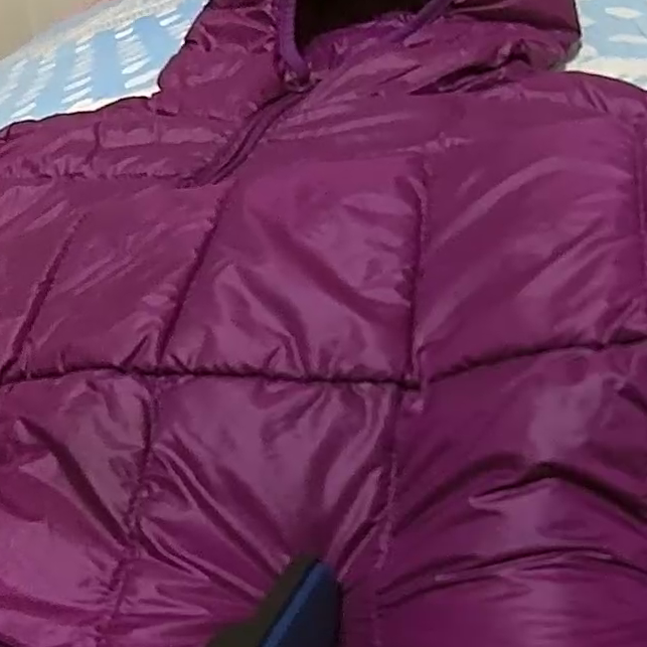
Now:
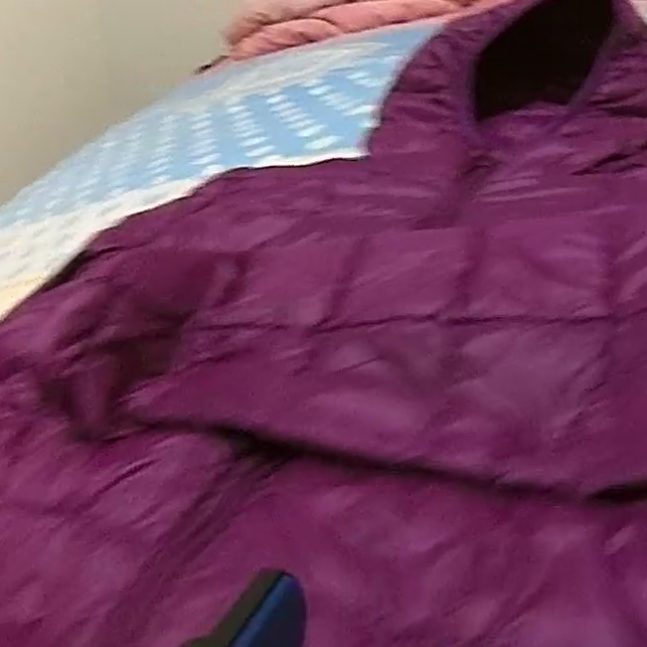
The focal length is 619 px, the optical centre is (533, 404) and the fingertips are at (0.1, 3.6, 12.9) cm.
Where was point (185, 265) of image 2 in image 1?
out of view
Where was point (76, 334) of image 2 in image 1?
out of view
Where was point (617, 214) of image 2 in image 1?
[450, 154]
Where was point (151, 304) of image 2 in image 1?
out of view
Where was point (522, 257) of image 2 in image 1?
[280, 240]
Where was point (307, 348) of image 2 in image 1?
out of view
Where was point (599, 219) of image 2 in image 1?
[420, 163]
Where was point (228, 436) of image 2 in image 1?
out of view
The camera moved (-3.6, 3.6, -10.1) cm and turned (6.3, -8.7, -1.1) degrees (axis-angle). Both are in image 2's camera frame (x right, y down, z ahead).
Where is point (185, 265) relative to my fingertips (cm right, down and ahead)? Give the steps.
In image 1: out of view, so can't triangulate
Estimated depth ≈ 27.2 cm
Right of the camera ≈ -17.6 cm
Down from the camera ≈ -7.1 cm
From the fingertips = (right, down, depth) - fingertips = (-17.6, -7.1, 27.2) - (0.1, 3.6, 12.9) = (-17.7, -10.7, 14.3) cm
Would the fingertips close on that exact spot? no
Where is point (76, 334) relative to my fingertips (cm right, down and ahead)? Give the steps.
In image 1: out of view, so can't triangulate
Estimated depth ≈ 21.9 cm
Right of the camera ≈ -20.3 cm
Down from the camera ≈ -3.1 cm
From the fingertips = (right, down, depth) - fingertips = (-20.3, -3.1, 21.9) - (0.1, 3.6, 12.9) = (-20.4, -6.7, 9.0) cm
Would the fingertips close on that exact spot? no
